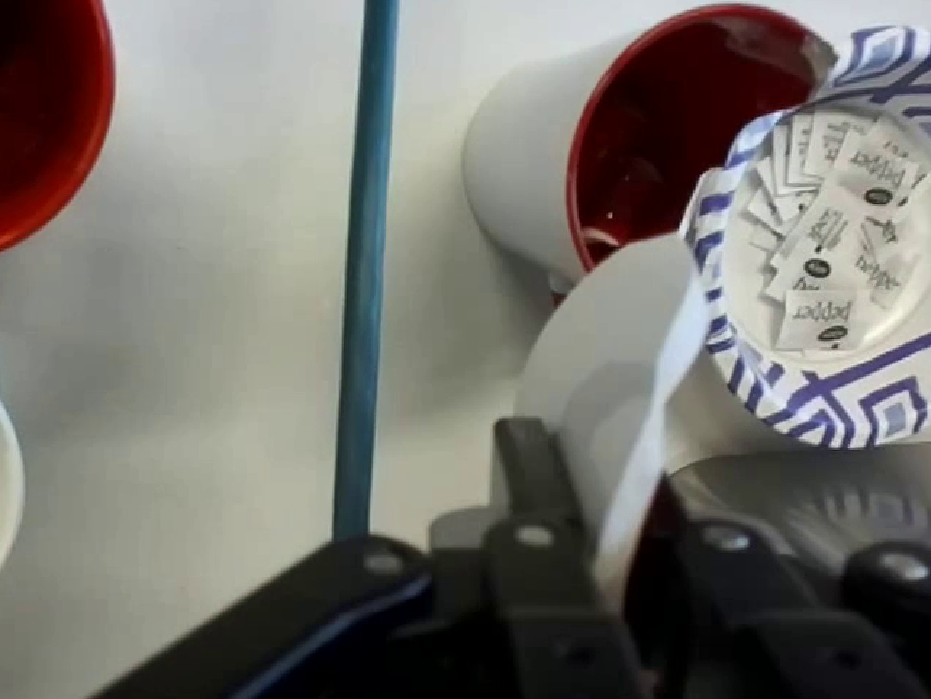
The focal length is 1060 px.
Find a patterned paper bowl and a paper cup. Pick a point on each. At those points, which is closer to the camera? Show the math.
Patterned paper bowl: at (849, 399), depth ≈ 41.0 cm
Paper cup: at (635, 135), depth ≈ 36.5 cm
Compare the depths: 36.5 < 41.0
Closer: paper cup
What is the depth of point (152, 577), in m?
0.38
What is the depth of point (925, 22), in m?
0.41
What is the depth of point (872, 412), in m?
0.41
